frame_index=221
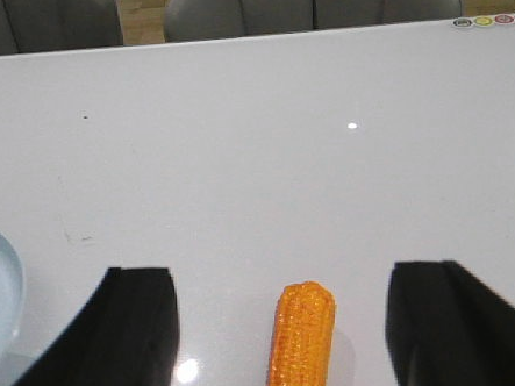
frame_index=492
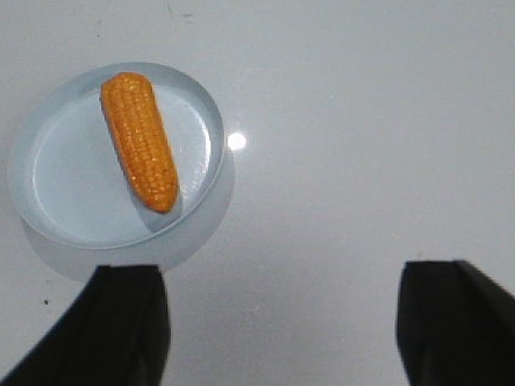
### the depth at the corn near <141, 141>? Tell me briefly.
Somewhere near 45.8 cm.

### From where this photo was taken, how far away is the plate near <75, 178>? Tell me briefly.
Estimated at 49.6 cm.

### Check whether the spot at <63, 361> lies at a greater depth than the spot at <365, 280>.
No.

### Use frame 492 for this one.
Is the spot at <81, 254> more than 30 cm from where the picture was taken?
Yes.

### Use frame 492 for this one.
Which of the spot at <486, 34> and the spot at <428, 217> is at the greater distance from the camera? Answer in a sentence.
The spot at <486, 34> is more distant.

